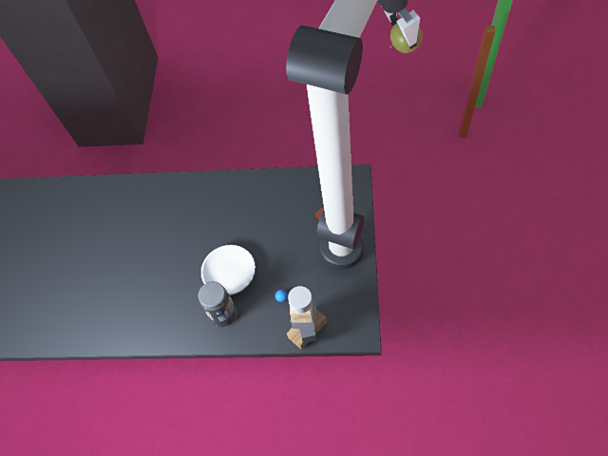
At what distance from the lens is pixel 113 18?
2528 millimetres

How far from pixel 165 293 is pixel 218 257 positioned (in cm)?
16.3

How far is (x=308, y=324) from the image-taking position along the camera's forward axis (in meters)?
1.33

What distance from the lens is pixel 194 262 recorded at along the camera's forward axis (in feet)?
5.10

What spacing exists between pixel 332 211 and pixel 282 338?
0.37 metres

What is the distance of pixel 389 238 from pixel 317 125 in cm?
155.5

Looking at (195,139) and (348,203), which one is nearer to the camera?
(348,203)

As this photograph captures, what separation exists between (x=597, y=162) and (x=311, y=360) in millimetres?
1556

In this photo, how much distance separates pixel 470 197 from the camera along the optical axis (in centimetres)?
257.0

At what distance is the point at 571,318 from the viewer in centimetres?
227.6

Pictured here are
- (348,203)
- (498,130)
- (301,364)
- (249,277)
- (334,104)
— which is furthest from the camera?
(498,130)

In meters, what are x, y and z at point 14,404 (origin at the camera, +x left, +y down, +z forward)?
(1.145, 0.698, 2.295)

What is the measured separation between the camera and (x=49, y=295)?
154.3 cm

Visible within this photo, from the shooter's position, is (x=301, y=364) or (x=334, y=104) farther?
(x=301, y=364)

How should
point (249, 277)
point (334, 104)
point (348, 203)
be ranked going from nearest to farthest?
point (334, 104) < point (348, 203) < point (249, 277)

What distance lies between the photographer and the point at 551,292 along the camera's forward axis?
7.657ft

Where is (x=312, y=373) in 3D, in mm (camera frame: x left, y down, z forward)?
(-31, 568, 2256)

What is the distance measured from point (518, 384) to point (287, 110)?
163.2 centimetres

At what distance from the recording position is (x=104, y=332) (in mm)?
1481

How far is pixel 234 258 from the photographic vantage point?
154.3cm

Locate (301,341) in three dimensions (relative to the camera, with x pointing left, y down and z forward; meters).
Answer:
(0.006, 0.273, 1.393)

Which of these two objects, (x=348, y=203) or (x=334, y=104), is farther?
(x=348, y=203)

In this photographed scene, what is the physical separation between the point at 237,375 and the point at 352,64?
65.49 inches
